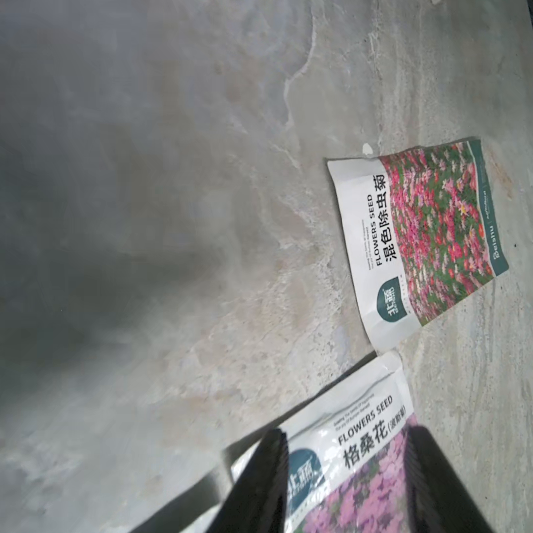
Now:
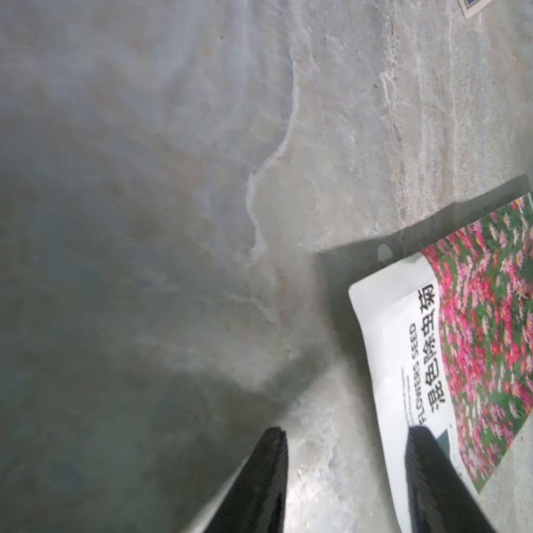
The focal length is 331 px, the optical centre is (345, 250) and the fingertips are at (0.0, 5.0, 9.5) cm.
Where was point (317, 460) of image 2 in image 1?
[320, 259]
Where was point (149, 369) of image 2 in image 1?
[231, 169]
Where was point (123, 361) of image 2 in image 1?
[219, 161]
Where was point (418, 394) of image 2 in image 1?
[375, 245]
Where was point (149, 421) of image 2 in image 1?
[231, 198]
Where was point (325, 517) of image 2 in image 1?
[324, 293]
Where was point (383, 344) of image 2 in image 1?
[348, 199]
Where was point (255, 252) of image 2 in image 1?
[288, 125]
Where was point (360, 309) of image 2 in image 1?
[334, 174]
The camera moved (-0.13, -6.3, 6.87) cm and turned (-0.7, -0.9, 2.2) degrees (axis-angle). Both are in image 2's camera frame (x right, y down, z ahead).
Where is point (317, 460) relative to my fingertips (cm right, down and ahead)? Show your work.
Match in image 1: (320, 259)
Lens distortion: small
Corrected for the turn = (320, 259) rotated by (0.7, 0.9, -2.2) degrees = (326, 256)
Shift in y = 256 - 460 = -204 px
Pixels from centre = 256 - 250 = 6 px
Depth = (focal length × move down - pixels from centre × move ahead) / shift = (331 × (-6.3) - 6 × 6.87) / (-204) = (-2085.3 - 41.22) / (-204) = -2126.52 / (-204) = 10.4 cm
Right of the camera ≈ -0.9 cm
Down from the camera ≈ 6.2 cm
From the fingertips = (right, down, depth) - fingertips = (-0.9, 6.2, 10.4) - (0.0, 5.0, 9.5) = (-0.9, 1.2, 0.9) cm
Between the fingers? maybe
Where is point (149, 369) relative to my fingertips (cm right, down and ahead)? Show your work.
Match in image 1: (231, 169)
Lens distortion: small
Corrected for the turn = (231, 169) rotated by (0.7, 0.9, -2.2) degrees = (233, 169)
Shift in y = 169 - 369 = -200 px
Pixels from centre = 169 - 250 = -81 px
Depth = (focal length × move down - pixels from centre × move ahead) / shift = (331 × (-6.3) - (-81) × 6.87) / (-200) = (-2085.3 - (-556.47)) / (-200) = -1528.83 / (-200) = 7.6 cm
Right of the camera ≈ -4.5 cm
Down from the camera ≈ 2.6 cm
From the fingertips = (right, down, depth) - fingertips = (-4.5, 2.6, 7.6) - (0.0, 5.0, 9.5) = (-4.5, -2.4, -1.9) cm
Between the fingers? no
